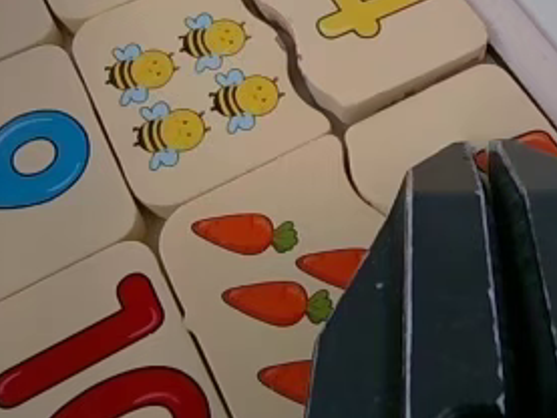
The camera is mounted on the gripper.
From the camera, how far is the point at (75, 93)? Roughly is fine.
about 12 cm
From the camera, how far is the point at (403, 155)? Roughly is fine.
about 11 cm
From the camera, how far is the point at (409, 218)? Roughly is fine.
about 8 cm
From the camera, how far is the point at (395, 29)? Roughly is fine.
about 12 cm
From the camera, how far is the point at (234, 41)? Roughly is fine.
about 12 cm
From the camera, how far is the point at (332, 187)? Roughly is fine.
about 11 cm
